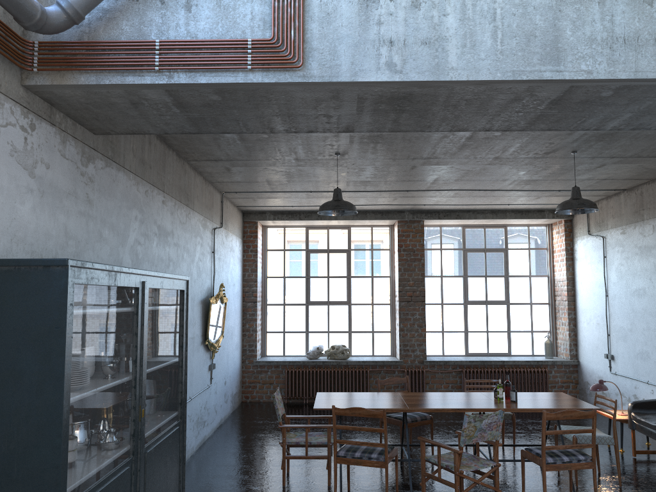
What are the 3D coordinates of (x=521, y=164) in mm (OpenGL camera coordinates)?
(2626, 1111, -7725)

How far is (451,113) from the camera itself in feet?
13.6

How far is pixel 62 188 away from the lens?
4084 millimetres

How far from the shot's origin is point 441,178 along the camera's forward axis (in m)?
8.61

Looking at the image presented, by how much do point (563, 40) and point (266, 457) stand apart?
6140mm

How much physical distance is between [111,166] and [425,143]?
3.51 metres

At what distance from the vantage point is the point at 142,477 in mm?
4020

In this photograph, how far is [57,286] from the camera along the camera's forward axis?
2.90 metres

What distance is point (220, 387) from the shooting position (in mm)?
9513

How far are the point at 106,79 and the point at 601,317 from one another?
972 centimetres

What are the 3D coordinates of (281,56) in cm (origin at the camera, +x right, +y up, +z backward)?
(-29, 117, -351)

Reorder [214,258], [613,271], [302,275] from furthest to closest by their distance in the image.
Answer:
[302,275], [613,271], [214,258]

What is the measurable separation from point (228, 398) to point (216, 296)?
8.09 feet

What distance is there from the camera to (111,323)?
11.6ft

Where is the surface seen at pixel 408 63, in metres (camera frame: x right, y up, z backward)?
(0.50, 1.13, -3.52)

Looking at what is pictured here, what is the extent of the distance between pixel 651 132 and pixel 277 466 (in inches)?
231

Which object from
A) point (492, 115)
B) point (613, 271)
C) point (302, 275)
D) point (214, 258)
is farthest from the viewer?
point (302, 275)

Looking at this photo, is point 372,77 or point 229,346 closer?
point 372,77

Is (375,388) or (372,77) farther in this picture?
(375,388)

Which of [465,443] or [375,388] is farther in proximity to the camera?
[375,388]

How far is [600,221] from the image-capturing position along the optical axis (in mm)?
10466

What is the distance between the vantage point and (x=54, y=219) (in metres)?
3.96

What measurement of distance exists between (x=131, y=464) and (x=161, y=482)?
0.73 meters
